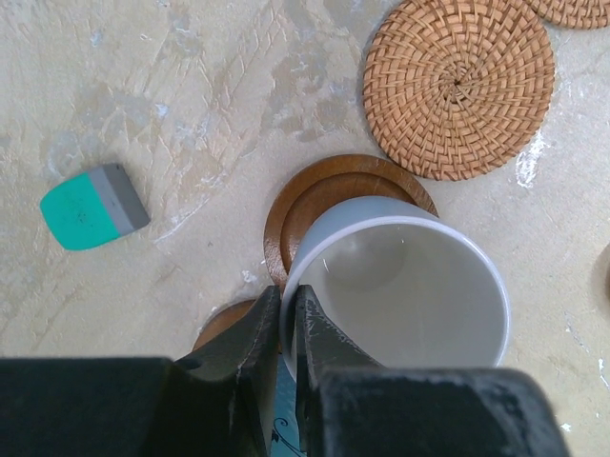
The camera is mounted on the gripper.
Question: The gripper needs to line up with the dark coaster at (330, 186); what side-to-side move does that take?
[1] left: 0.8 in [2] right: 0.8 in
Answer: [2]

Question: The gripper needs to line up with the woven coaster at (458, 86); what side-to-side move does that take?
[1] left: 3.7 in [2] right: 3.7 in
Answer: [2]

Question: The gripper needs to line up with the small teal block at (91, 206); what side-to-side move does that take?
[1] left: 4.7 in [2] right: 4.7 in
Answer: [1]

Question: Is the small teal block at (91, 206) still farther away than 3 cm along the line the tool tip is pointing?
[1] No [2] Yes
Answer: [2]

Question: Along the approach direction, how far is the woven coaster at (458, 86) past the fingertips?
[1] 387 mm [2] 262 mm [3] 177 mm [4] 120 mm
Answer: [4]

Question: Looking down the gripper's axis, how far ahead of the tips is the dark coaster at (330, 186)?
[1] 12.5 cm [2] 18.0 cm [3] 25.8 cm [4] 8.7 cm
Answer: [4]

